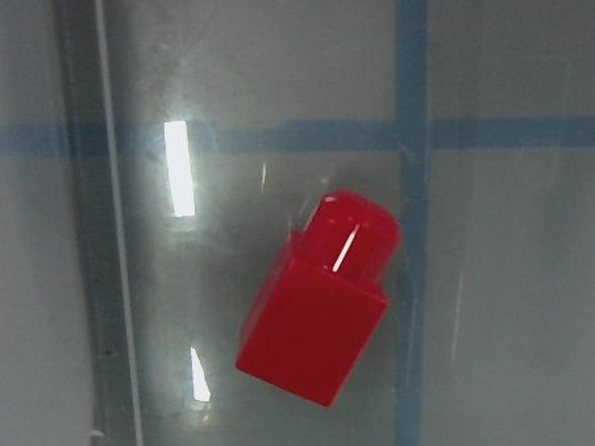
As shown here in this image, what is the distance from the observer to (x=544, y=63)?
18.9cm

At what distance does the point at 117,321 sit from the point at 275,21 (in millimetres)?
111

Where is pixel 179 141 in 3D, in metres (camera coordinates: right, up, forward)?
(-0.036, 0.025, 0.194)

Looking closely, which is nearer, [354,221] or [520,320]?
[354,221]

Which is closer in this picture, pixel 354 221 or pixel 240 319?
pixel 354 221

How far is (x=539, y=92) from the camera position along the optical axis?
0.191m

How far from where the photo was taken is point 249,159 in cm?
19.5

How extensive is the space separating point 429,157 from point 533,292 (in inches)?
2.39

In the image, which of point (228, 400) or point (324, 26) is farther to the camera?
point (228, 400)

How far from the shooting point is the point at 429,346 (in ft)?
0.691

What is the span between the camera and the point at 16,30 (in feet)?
0.623

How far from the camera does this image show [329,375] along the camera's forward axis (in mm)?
173

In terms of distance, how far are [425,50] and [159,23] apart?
80mm

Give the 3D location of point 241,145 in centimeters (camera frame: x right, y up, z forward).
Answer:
(-1.7, 2.4, 19.4)

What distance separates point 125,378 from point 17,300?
0.044 metres

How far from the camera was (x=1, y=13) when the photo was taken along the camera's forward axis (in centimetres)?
18.9

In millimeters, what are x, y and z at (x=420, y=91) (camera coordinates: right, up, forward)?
(39, 41, 191)

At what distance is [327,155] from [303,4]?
0.149 ft

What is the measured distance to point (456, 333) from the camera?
20.9 centimetres

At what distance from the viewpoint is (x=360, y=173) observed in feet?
0.646

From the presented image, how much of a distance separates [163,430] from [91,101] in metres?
0.115
